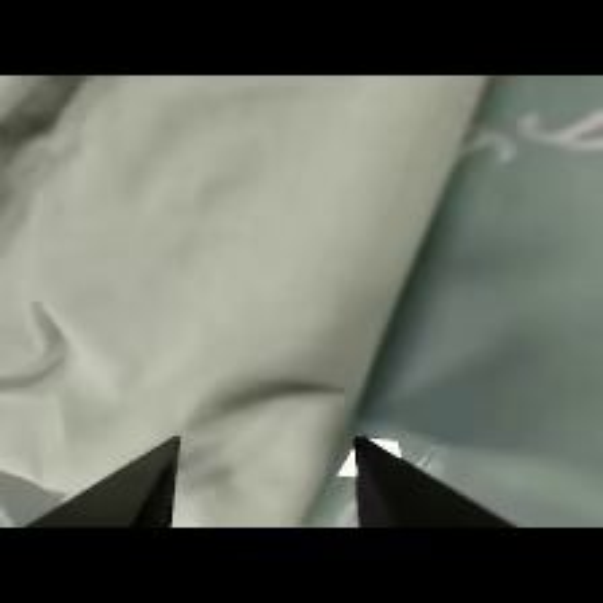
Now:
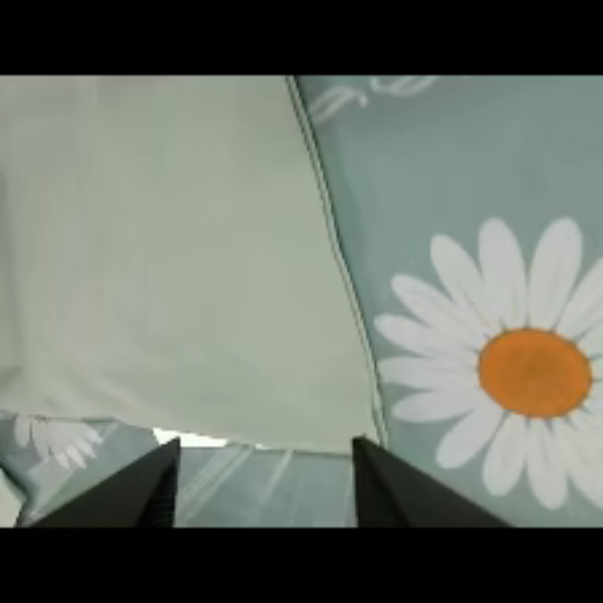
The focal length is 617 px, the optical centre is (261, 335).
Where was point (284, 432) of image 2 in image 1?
out of view
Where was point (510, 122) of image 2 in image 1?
out of view
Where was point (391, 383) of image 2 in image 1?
out of view
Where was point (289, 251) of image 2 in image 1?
out of view
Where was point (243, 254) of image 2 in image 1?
out of view
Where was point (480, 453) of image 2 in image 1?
out of view
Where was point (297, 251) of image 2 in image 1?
out of view
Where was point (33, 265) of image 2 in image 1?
[186, 313]
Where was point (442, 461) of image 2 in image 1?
out of view
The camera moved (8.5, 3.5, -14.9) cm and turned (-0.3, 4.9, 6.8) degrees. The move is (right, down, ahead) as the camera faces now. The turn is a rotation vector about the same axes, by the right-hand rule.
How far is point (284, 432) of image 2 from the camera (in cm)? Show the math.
In image 1: out of view, so can't triangulate
Estimated depth ≈ 29.8 cm
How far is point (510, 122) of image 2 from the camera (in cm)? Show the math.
In image 1: out of view, so can't triangulate
Estimated depth ≈ 19.1 cm
